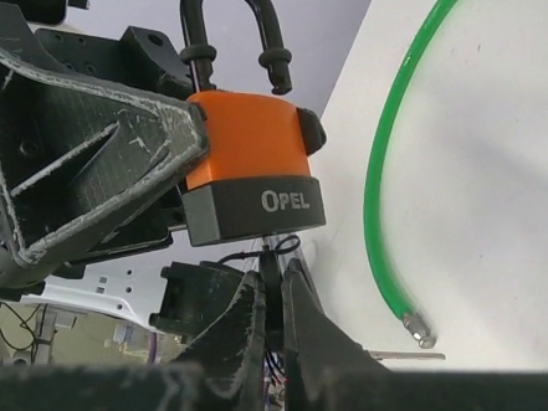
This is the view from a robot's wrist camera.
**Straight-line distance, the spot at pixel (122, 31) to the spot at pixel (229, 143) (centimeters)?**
Somewhere around 60.4 cm.

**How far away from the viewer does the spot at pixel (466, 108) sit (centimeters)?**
It's 34.8 cm away.

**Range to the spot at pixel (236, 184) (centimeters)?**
About 13.3 cm.

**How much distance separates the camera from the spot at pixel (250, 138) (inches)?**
5.4 in.

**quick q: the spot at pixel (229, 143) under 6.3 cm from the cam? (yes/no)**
no

